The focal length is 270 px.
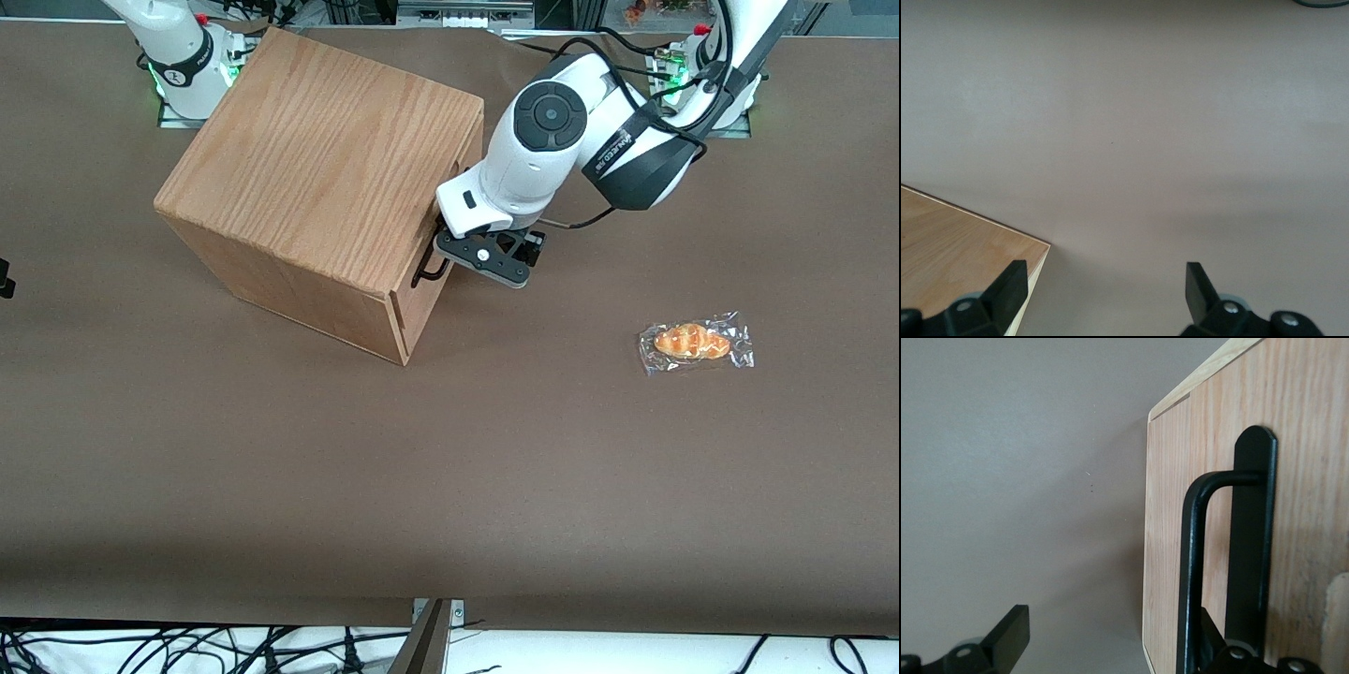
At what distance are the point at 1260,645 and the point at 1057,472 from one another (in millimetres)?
289

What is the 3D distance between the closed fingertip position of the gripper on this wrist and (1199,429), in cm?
12.9

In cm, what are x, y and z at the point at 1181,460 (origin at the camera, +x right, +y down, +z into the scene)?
(4.5, -4.1, 22.6)

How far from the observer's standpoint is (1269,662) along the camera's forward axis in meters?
0.124

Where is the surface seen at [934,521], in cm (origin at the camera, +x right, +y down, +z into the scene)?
(-23.4, 1.5, 32.7)

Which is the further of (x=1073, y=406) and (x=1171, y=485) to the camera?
(x=1073, y=406)

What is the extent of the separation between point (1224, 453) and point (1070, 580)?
0.930 feet

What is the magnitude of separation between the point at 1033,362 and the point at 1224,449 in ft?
0.901

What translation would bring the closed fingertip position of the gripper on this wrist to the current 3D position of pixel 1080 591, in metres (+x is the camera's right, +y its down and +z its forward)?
(-0.052, 0.062, 0.213)

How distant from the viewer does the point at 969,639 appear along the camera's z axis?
13.80 inches

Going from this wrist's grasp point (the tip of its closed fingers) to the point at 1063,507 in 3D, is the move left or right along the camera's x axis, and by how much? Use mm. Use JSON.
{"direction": "left", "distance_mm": 71}

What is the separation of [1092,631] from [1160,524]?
0.668ft

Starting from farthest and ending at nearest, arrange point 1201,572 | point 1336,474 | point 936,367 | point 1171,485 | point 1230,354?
point 936,367
point 1171,485
point 1230,354
point 1201,572
point 1336,474

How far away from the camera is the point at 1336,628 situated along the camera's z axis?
0.096 meters

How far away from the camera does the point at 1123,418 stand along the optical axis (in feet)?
1.160

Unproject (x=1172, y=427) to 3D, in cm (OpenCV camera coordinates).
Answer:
(4.2, -7.5, 25.0)

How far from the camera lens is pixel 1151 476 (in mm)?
339

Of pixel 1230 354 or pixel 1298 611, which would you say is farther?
pixel 1230 354

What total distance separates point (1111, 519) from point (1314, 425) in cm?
28.9

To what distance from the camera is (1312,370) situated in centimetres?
10.1

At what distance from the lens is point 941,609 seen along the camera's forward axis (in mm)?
343

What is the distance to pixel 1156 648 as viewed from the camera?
0.316 meters

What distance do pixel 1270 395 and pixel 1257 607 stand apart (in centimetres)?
9.7

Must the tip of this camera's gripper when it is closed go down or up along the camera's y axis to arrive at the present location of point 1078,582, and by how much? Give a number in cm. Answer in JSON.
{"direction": "down", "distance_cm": 4.8}

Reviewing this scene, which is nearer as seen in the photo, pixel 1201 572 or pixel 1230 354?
pixel 1201 572

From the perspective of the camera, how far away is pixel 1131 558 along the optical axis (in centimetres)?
38.5

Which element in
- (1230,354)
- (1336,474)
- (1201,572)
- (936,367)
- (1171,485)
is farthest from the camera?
(936,367)
